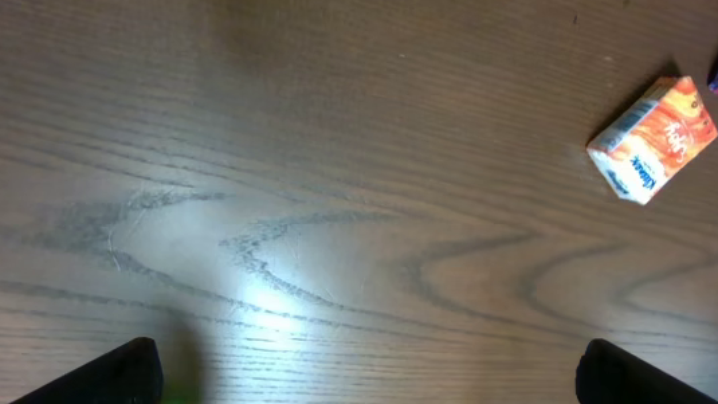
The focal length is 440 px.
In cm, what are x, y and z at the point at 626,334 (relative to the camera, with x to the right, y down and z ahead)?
(23.5, 11.7, 37.4)

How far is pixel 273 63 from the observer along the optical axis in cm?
24.3

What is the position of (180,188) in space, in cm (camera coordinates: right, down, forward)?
(-10.3, -0.8, 25.3)

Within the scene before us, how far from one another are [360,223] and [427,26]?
12.7cm

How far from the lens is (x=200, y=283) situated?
0.897 ft

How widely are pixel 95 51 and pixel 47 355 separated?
0.602 ft

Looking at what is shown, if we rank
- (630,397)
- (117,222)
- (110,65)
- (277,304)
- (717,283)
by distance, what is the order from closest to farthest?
(630,397)
(110,65)
(117,222)
(277,304)
(717,283)

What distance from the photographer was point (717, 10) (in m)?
0.295

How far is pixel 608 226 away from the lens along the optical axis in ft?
1.088

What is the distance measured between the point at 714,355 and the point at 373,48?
1.453 feet

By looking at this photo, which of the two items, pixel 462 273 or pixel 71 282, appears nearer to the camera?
pixel 71 282

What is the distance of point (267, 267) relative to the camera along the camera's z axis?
0.280 m

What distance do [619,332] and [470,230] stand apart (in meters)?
0.188

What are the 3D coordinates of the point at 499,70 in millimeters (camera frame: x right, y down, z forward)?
(89, -83, 274)

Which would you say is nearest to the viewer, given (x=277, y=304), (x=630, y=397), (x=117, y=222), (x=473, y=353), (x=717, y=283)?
(x=630, y=397)

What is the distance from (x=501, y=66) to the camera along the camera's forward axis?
0.895ft

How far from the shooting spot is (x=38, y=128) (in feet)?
0.747

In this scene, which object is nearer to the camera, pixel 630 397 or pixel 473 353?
pixel 630 397

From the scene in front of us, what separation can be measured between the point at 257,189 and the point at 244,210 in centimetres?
1.5

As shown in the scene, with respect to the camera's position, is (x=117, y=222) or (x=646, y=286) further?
(x=646, y=286)

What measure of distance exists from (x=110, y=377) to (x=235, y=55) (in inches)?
7.70

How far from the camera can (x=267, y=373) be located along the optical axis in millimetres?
305

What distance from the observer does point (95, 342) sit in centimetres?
27.0
